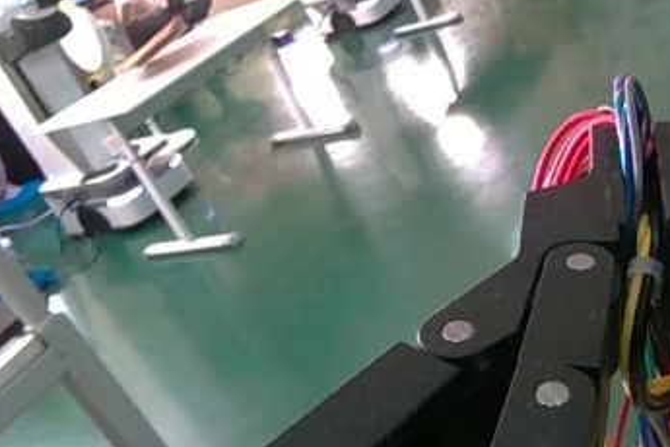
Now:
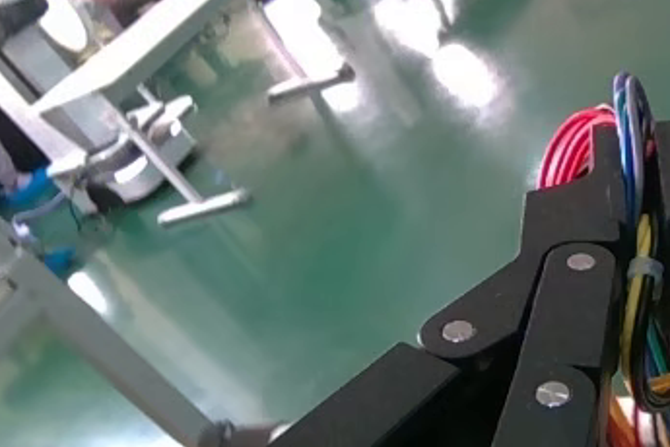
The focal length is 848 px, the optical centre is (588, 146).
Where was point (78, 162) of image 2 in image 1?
[73, 183]
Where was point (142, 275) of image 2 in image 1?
[118, 305]
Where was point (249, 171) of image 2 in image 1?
[243, 215]
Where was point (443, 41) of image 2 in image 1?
[451, 111]
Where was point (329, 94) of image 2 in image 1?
[332, 148]
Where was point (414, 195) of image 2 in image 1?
[406, 261]
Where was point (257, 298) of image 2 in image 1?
[234, 345]
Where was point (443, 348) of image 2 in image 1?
on the gripper
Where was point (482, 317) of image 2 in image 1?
on the gripper
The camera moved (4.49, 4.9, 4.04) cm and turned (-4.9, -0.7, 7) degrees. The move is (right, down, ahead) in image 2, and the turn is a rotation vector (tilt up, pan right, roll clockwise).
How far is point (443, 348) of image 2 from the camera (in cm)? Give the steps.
Same point in image 1: it moves with the camera, so can't triangulate
Depth by eye ≈ 10.2 cm
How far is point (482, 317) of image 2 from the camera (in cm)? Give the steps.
Same point in image 1: it moves with the camera, so can't triangulate
Depth by eye ≈ 10.9 cm
